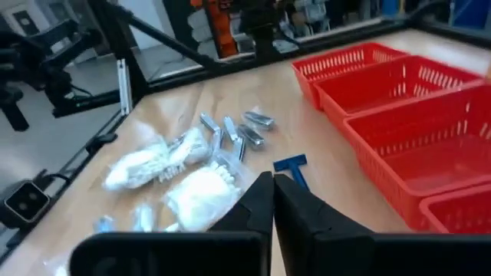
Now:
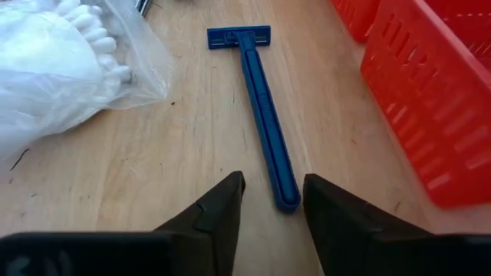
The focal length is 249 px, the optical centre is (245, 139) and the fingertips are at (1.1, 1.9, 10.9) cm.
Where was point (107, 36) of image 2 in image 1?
[230, 176]
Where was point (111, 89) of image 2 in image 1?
[234, 199]
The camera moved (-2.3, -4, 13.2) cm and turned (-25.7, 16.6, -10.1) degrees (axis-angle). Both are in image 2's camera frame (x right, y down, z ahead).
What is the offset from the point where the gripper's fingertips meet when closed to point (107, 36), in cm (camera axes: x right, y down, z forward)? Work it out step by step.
In image 1: (230, 176)
Lens distortion: small
With the camera's turn undone = (230, 176) rotated by (25.7, -16.6, 10.1) degrees = (155, 49)
Disparity in x = 155 − 107 = 48 px
Pixels from centre = 155 − 245 = -90 px
Depth = (focal length × move right − pixels from centre × move ahead) / disparity = (249 × (-2.3) − (-90) × 13.2) / 48 = (-572.7 − (-1188)) / 48 = 615.3 / 48 = 12.8 cm
Right of the camera ≈ -7.2 cm
Down from the camera ≈ -5.4 cm
From the fingertips = (right, down, depth) − fingertips = (-7.2, -5.4, 12.8) − (1.1, 1.9, 10.9) = (-8.3, -7.3, 1.9) cm
Between the fingers? no
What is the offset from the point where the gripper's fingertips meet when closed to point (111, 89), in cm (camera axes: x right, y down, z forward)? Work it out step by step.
In image 1: (234, 199)
Lens distortion: small
With the camera's turn undone = (234, 199) rotated by (25.7, -16.6, 10.1) degrees = (157, 75)
Disparity in x = 157 − 111 = 46 px
Pixels from centre = 157 − 245 = -88 px
Depth = (focal length × move right − pixels from centre × move ahead) / disparity = (249 × (-2.3) − (-88) × 13.2) / 46 = (-572.7 − (-1161.6)) / 46 = 588.9 / 46 = 12.8 cm
Right of the camera = (x − centre x) × depth / focal length = (111 − 245) × 12.8 / 249 = -6.9 cm
Down from the camera = (y − centre y) × depth / focal length = (89 − 139) × 12.8 / 249 = -2.6 cm
From the fingertips = (right, down, depth) − fingertips = (-6.9, -2.6, 12.8) − (1.1, 1.9, 10.9) = (-8.0, -4.5, 1.9) cm
Between the fingers? no
